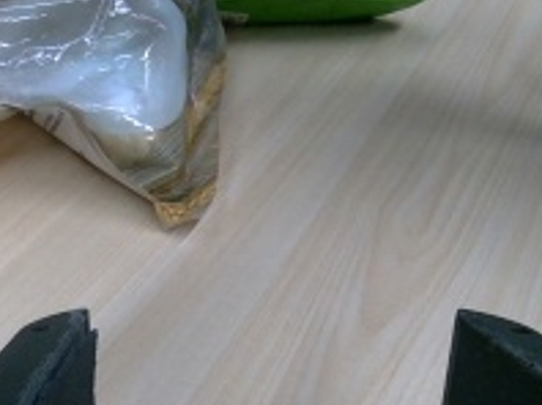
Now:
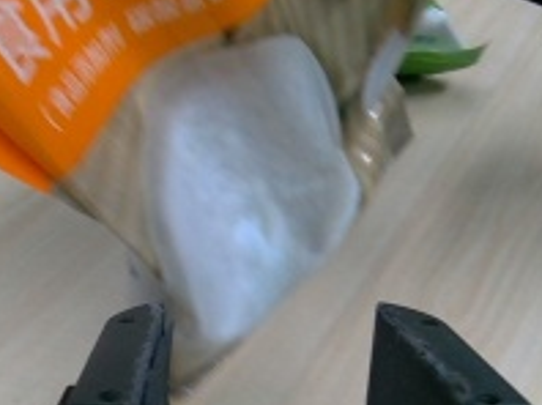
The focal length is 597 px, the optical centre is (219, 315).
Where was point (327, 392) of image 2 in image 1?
[289, 311]
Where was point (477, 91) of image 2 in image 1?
[430, 29]
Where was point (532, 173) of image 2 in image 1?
[485, 102]
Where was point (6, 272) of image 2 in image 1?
out of view
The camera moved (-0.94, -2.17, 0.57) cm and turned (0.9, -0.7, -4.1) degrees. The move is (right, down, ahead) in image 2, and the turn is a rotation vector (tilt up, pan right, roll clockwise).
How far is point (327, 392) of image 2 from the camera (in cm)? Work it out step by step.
Same point in image 1: (289, 311)
Lens distortion: small
Corrected for the turn = (289, 311) rotated by (-0.9, 0.7, 4.1) degrees = (296, 326)
Shift in y = 326 - 392 = -66 px
Pixels from centre = 326 - 315 = 11 px
Depth = (focal length * move down - pixels from centre * move ahead) / shift = (597 * (-2.17) - 11 * 0.57) / (-66) = (-1295.49 - 6.27) / (-66) = -1301.76 / (-66) = 19.7 cm
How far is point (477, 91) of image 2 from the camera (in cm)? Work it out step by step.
Same point in image 1: (430, 29)
Lens distortion: small
Corrected for the turn = (430, 29) rotated by (-0.9, 0.7, 4.1) degrees = (456, 55)
Shift in y = 55 - 91 = -36 px
Pixels from centre = 55 - 315 = -260 px
Depth = (focal length * move down - pixels from centre * move ahead) / shift = (597 * (-2.17) - (-260) * 0.57) / (-36) = (-1295.49 - (-148.2)) / (-36) = -1147.29 / (-36) = 31.9 cm
